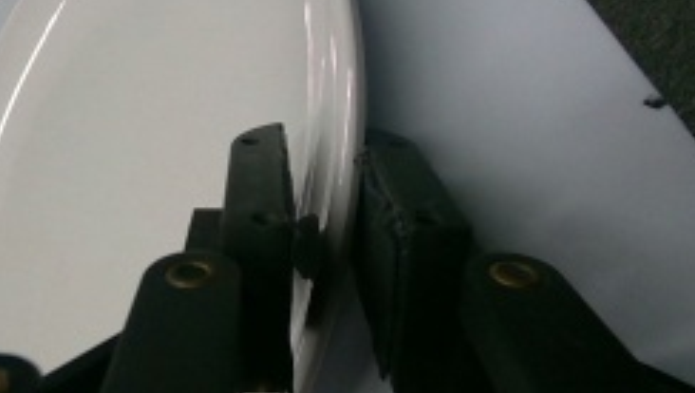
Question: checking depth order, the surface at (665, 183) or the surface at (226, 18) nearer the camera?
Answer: The surface at (665, 183).

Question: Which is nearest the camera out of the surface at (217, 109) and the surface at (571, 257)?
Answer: The surface at (571, 257).

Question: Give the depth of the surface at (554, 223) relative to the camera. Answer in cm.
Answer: 9.7 centimeters.

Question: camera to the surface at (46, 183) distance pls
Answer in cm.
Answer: 21.0 centimeters.

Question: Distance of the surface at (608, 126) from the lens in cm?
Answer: 9.6 centimeters.

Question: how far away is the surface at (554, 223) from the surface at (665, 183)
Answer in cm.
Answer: 1.6 centimeters.

